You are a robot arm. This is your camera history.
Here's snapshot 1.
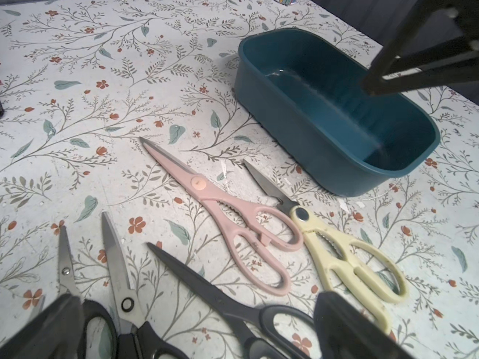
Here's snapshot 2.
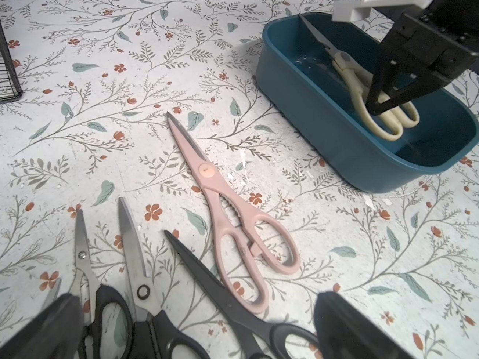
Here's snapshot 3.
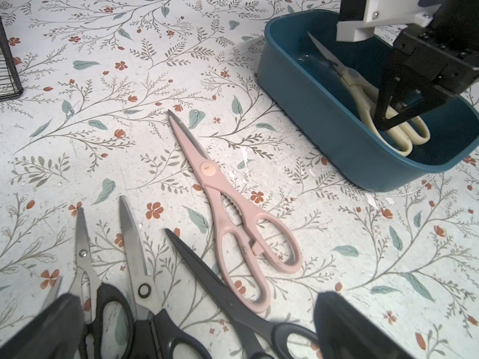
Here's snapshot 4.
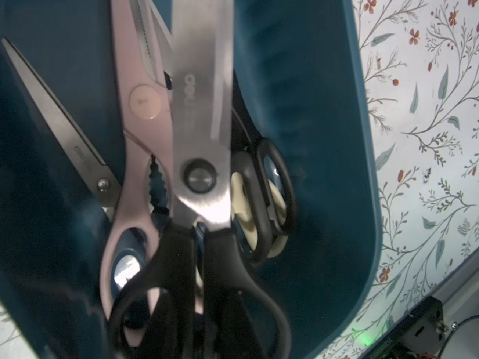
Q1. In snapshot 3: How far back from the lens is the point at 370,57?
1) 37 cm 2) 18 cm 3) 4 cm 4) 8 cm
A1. 1

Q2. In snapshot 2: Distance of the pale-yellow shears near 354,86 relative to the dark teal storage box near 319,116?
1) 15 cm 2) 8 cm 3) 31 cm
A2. 2

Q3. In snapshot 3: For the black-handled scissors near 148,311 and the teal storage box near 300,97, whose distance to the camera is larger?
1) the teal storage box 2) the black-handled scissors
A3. 1

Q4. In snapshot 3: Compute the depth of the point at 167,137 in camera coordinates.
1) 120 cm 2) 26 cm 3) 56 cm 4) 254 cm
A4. 2

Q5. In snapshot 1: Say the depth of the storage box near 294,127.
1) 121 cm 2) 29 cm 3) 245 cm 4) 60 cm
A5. 2

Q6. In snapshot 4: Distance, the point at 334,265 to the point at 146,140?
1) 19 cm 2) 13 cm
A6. 2

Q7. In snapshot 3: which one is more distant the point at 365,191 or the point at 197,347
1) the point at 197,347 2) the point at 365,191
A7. 2

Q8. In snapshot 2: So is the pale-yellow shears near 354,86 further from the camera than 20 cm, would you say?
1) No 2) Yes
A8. 2

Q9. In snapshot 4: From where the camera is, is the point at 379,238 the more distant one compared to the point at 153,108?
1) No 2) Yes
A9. 2

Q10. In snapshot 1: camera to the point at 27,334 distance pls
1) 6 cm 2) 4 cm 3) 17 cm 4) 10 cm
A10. 1

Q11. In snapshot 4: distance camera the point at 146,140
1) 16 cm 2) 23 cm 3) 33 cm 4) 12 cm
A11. 4

